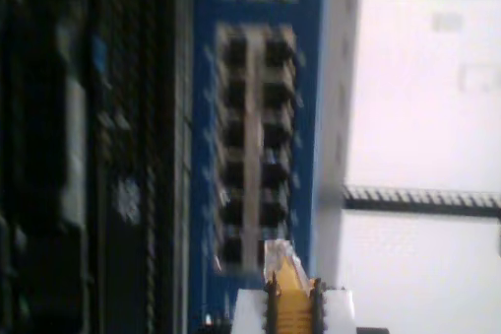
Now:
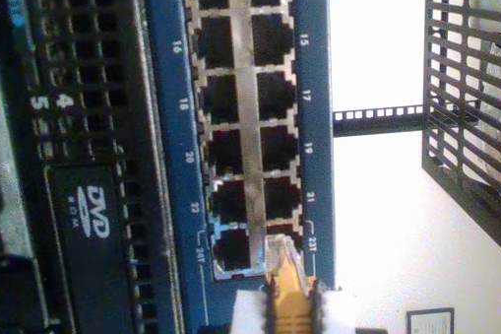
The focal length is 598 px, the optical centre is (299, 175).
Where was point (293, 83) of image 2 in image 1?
[288, 134]
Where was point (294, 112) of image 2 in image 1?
[287, 156]
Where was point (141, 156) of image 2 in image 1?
[168, 168]
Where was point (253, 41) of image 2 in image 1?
[263, 101]
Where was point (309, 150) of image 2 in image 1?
[295, 186]
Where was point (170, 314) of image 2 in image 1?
[171, 292]
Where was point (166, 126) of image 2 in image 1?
[193, 151]
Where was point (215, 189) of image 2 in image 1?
[221, 204]
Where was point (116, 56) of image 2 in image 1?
[162, 96]
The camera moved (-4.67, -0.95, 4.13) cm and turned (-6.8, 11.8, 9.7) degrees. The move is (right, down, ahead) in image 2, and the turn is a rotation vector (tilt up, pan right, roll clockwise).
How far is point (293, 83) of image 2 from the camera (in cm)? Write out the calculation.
Same point in image 1: (288, 134)
Lens distortion: small
With the camera's turn undone = (288, 134) rotated by (6.8, -11.8, -9.7) degrees = (149, 73)
Parallax in x = 149 - 293 = -144 px
Pixels from centre = 149 - 299 = -150 px
Depth = (focal length * move right - pixels from centre * move ahead) / parallax = (598 * (-4.67) - (-150) * 4.13) / (-144) = (-2792.66 - (-619.5)) / (-144) = -2173.16 / (-144) = 15.1 cm
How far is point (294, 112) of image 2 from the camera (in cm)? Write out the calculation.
Same point in image 1: (287, 156)
Lens distortion: small
With the camera's turn undone = (287, 156) rotated by (6.8, -11.8, -9.7) degrees = (152, 96)
Parallax in x = 152 - 294 = -142 px
Pixels from centre = 152 - 299 = -147 px
Depth = (focal length * move right - pixels from centre * move ahead) / parallax = (598 * (-4.67) - (-147) * 4.13) / (-142) = (-2792.66 - (-607.11)) / (-142) = -2185.55 / (-142) = 15.4 cm
